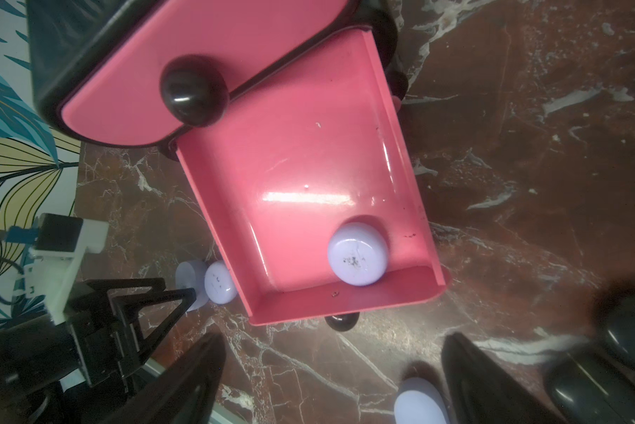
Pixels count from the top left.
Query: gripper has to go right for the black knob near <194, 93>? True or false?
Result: False
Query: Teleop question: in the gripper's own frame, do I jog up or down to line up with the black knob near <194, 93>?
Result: Up.
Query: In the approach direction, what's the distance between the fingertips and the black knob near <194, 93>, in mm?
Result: 60 millimeters forward.
